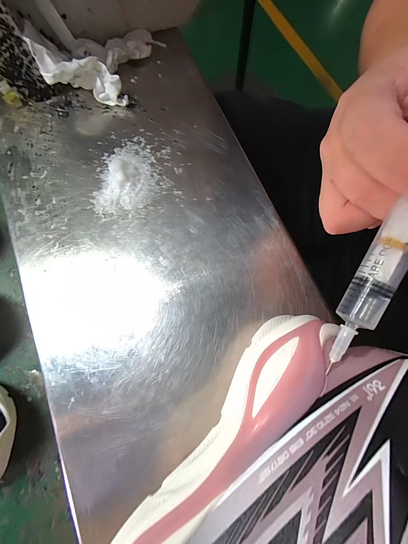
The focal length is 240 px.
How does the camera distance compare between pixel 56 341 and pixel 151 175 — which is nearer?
pixel 56 341

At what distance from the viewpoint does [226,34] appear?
1.115 metres

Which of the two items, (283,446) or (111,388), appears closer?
(283,446)

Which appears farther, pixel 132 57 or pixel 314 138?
pixel 314 138

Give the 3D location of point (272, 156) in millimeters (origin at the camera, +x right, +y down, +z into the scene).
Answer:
(100, -169, 350)

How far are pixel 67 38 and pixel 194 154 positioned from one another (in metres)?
0.176

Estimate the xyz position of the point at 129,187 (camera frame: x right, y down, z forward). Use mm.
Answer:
(-71, -80, 227)

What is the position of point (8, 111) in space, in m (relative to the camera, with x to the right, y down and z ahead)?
(-0.209, -0.172, 0.257)

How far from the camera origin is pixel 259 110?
320mm

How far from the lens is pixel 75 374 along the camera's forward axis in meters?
0.190

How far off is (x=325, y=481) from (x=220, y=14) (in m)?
1.475

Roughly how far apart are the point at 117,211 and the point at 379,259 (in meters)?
0.204

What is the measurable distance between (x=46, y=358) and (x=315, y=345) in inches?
7.91

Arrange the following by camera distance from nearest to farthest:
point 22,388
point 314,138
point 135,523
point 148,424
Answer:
point 135,523 → point 148,424 → point 22,388 → point 314,138

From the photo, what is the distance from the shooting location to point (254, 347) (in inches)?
5.70

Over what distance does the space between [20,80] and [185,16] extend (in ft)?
0.647

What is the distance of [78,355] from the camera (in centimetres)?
19.4

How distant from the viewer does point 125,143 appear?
244mm

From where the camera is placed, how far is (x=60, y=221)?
0.737 feet

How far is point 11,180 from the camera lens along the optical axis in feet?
0.780

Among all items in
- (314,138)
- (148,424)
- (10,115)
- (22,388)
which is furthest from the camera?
(314,138)

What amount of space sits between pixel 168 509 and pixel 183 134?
0.281 metres

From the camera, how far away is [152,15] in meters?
0.266
